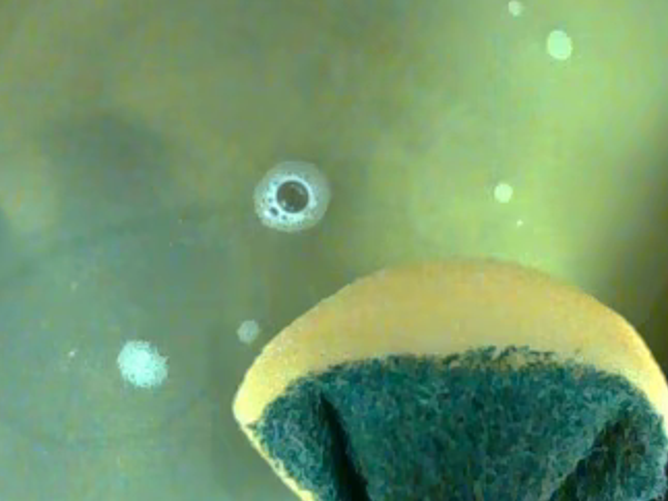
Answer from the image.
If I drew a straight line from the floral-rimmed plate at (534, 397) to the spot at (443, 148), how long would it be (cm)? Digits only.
not in view
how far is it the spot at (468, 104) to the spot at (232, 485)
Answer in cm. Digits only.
9.5
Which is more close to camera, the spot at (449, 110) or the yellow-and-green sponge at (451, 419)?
yellow-and-green sponge at (451, 419)
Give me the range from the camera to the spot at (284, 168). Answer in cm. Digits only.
14.2
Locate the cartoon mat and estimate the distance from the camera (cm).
not in view
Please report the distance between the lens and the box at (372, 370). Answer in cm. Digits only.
no box in this image
